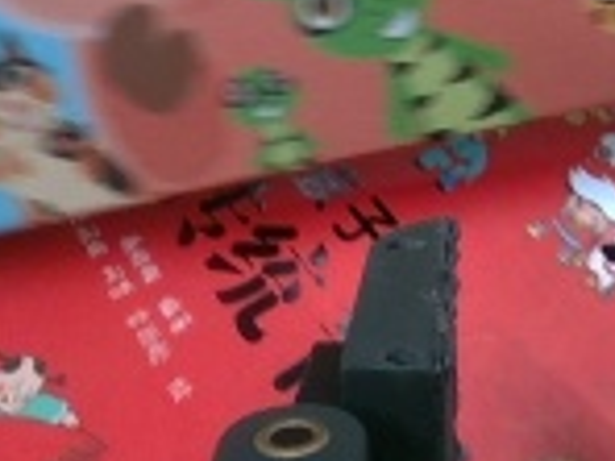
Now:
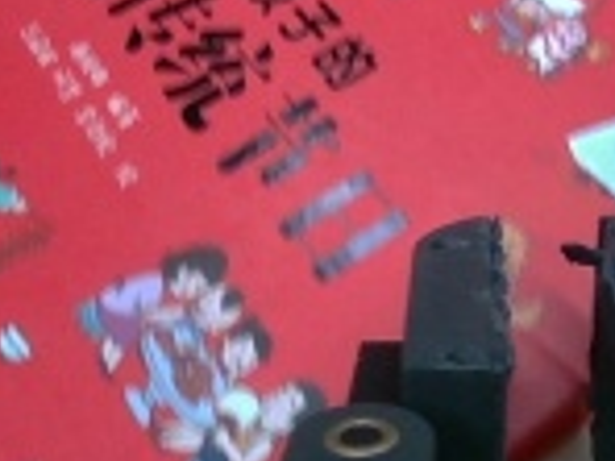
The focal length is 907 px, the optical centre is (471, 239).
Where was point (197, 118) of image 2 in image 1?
[251, 326]
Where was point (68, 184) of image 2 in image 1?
[119, 396]
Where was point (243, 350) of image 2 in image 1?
out of view
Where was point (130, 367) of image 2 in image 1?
out of view
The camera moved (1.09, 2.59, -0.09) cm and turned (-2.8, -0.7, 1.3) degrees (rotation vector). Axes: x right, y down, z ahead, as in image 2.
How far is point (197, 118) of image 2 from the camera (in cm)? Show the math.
In image 1: (251, 326)
Lens distortion: small
With the camera's turn undone = (251, 326) rotated by (2.8, 0.7, -1.3) degrees = (265, 286)
Disparity in y = 286 - 118 = 168 px
Pixels from centre = 286 - 239 = 47 px
Depth = (focal length * move down - pixels from centre * move ahead) / disparity = (907 * 2.59 - 47 * (-0.09)) / 168 = (2349.13 - (-4.23)) / 168 = 2353.36 / 168 = 14.0 cm
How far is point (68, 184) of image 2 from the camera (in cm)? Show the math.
In image 1: (119, 396)
Lens distortion: small
With the camera's turn undone = (119, 396) rotated by (2.8, 0.7, -1.3) degrees = (137, 358)
Disparity in y = 358 - 184 = 174 px
Pixels from centre = 358 - 239 = 119 px
Depth = (focal length * move down - pixels from centre * move ahead) / disparity = (907 * 2.59 - 119 * (-0.09)) / 174 = (2349.13 - (-10.71)) / 174 = 2359.84 / 174 = 13.6 cm
